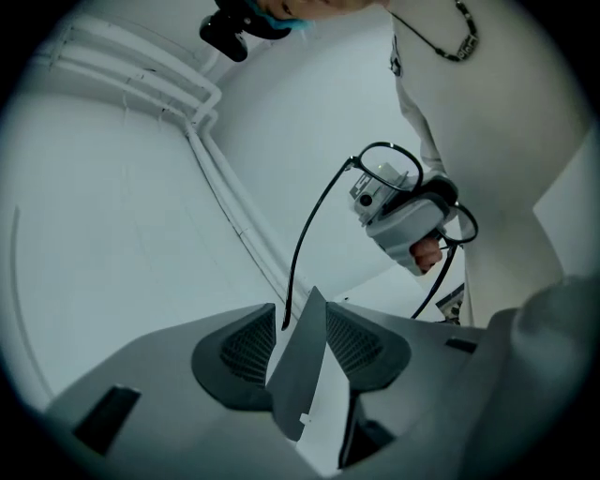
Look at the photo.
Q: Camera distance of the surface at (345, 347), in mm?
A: Maybe 86 mm.
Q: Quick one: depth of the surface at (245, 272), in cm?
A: The surface at (245, 272) sits about 71.2 cm away.
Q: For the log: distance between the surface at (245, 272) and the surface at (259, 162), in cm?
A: I get 76.9 cm.
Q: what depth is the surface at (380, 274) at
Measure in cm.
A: 84.7 cm, roughly.
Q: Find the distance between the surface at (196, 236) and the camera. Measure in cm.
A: Estimated at 57.6 cm.
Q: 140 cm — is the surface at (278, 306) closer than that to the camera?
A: Yes.
